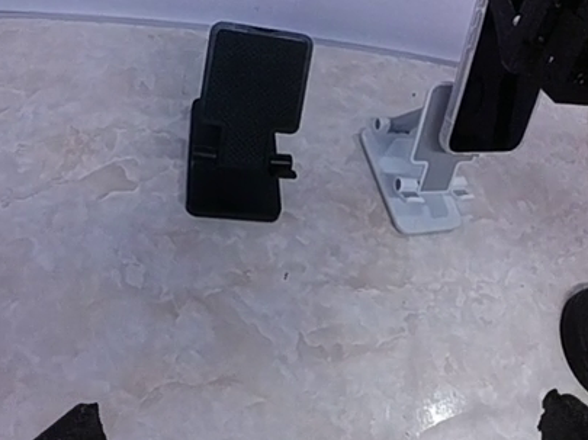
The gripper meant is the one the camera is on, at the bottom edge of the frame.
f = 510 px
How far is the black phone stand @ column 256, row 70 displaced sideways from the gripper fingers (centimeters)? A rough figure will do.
left 4
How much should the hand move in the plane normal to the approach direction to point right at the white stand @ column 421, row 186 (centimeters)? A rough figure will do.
right 8 and down 9
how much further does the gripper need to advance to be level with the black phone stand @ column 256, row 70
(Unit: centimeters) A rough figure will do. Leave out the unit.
26
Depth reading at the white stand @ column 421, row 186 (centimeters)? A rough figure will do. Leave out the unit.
40
